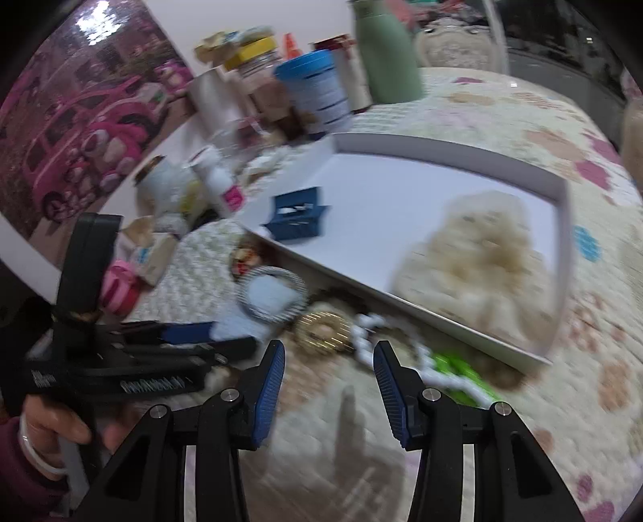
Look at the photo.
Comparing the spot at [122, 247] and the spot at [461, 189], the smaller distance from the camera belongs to the spot at [461, 189].
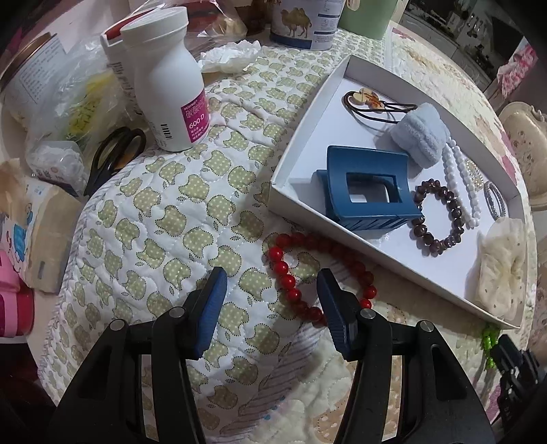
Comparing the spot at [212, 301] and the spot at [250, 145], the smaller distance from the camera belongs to the spot at [212, 301].
